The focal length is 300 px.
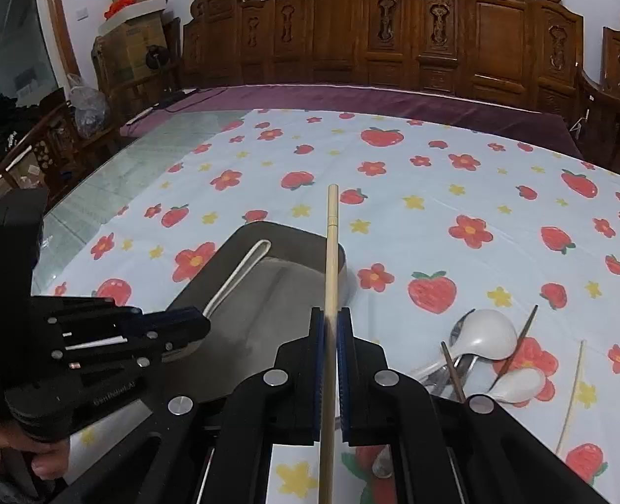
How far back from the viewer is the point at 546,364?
202 mm

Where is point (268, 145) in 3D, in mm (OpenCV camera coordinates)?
(-83, -206, 564)

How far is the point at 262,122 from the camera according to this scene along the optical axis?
2.176 feet

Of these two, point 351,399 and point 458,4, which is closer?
point 351,399

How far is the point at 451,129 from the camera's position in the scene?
1.710 ft

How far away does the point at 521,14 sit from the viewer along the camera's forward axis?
653mm

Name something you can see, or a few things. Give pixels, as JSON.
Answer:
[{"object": "wooden chopstick", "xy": [331, 245]}]

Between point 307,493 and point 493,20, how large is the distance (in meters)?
1.367

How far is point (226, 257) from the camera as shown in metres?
0.302

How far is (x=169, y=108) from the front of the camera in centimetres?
136.6

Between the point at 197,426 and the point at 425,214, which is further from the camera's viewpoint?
the point at 425,214

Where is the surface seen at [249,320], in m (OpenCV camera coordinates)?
(-0.060, 0.067, 0.291)

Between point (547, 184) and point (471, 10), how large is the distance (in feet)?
3.017

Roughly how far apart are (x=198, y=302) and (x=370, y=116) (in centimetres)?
52.3

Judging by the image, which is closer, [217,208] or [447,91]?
[217,208]

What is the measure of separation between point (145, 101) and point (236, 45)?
2.064 ft

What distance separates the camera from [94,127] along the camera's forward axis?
135.0 cm

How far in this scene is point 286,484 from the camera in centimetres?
18.1
